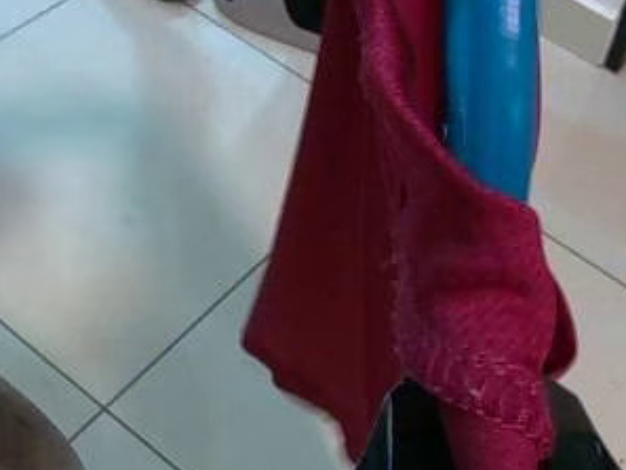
the surface at 502,361 depth from viewpoint (centimetres): 7.2
the surface at 485,283 camera distance (centimetres): 7.4
camera range to the surface at 498,167 (centimetres): 8.6
